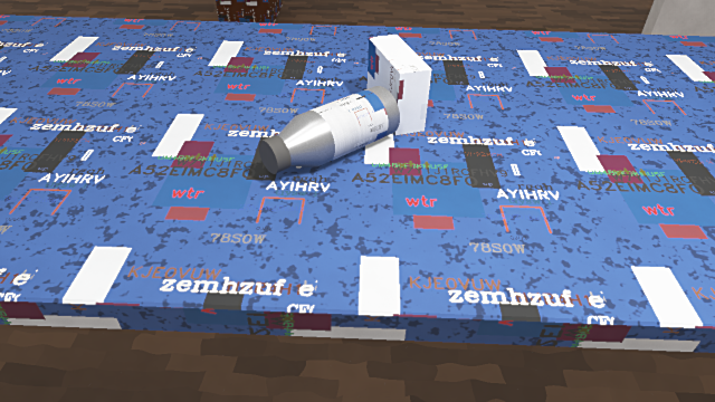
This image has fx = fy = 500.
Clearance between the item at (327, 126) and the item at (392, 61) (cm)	0.5
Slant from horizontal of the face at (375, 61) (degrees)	90
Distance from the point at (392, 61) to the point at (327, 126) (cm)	9.9
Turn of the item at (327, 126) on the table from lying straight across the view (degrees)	40
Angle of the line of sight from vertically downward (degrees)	51
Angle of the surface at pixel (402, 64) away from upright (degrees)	89
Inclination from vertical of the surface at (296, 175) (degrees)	90
